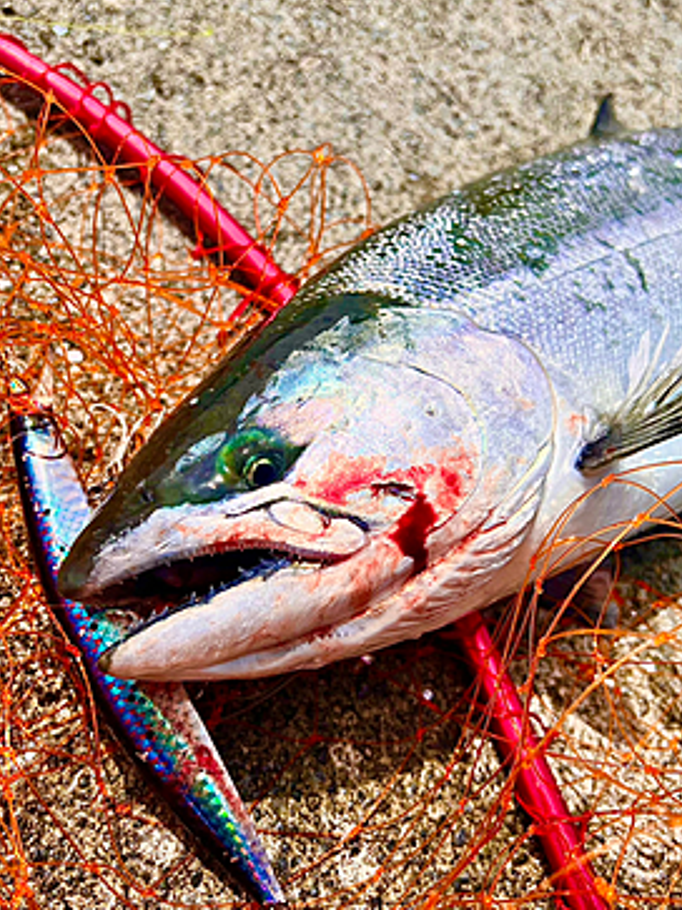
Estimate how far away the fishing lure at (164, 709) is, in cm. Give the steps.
Edge pixels: (16, 410), (260, 904)
Actual size ≈ 14.2 cm
Size in the image = √((260 - 16)² + (904 - 410)²) = 551 px
Focal length ≈ 960 px
Depth = focal length · actual size / size in the image = 960 · 14.2 / 551 = 24.7 cm
